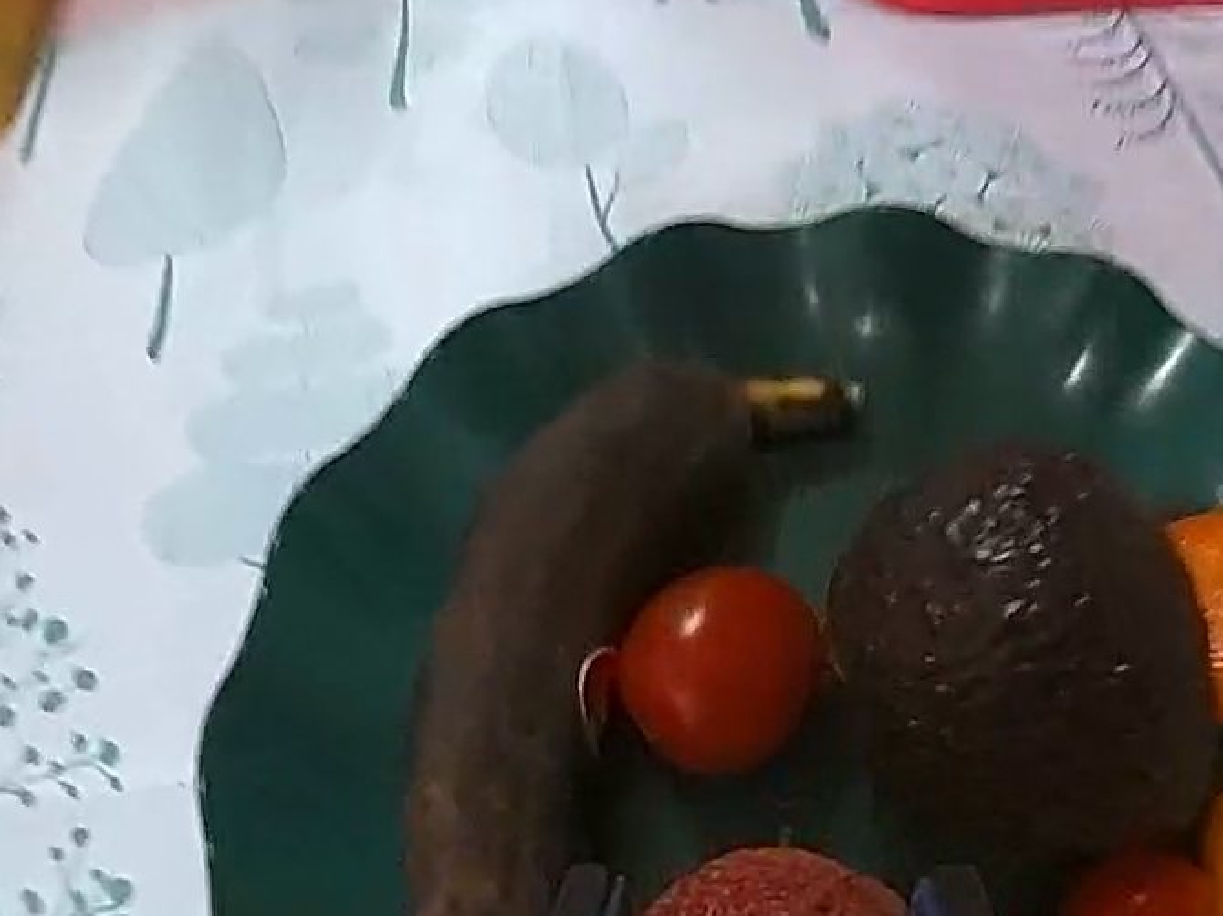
### After a horizontal mirror of the image, is the avocado found to the left or right of the cherry tomato at (723, 646)?
Left

### Is a left pan the correct fix for the avocado being off-centre?
No

